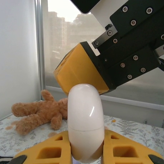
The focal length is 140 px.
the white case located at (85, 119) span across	0.020 m
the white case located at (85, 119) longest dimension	0.044 m
